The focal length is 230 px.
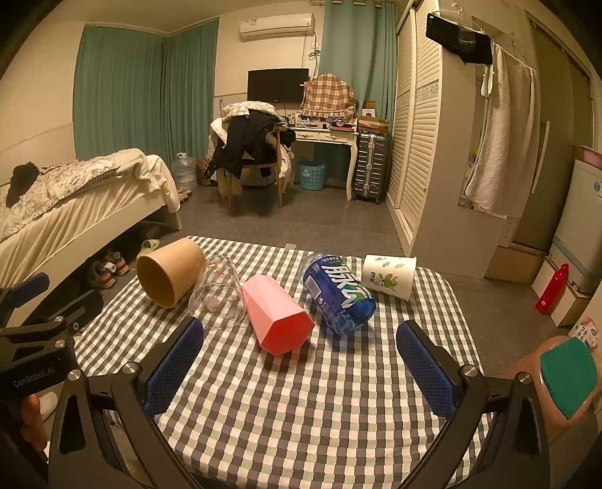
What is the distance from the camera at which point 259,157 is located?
1477mm

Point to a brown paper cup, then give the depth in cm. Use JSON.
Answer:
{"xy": [169, 273], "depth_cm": 27.0}

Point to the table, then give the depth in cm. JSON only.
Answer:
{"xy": [320, 395], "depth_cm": 21.4}

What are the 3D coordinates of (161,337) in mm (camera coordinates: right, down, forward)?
(-187, 114, 255)

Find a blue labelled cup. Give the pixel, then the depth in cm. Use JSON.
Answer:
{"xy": [339, 292], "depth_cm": 26.8}

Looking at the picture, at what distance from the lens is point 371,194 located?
2.248m

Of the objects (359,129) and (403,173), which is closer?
(403,173)

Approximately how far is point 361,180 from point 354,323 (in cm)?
215.7

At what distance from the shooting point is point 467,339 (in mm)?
268

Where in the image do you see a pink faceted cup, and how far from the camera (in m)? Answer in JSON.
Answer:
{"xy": [277, 318], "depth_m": 0.231}

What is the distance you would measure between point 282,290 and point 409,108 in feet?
6.310

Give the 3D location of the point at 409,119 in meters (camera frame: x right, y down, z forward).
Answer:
(0.867, -1.068, 1.489)

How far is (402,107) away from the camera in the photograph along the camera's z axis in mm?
1728

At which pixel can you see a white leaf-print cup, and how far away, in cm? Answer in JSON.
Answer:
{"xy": [389, 277], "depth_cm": 32.5}

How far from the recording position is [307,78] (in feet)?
6.787

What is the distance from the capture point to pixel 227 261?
33.4cm

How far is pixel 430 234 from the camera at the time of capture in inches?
46.01

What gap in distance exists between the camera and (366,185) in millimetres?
2201

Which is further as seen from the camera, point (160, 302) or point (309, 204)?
point (309, 204)

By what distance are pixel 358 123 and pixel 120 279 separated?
7.955 feet

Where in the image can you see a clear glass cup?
(218, 292)

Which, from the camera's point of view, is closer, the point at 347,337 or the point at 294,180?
the point at 347,337

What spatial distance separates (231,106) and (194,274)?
1.599 m
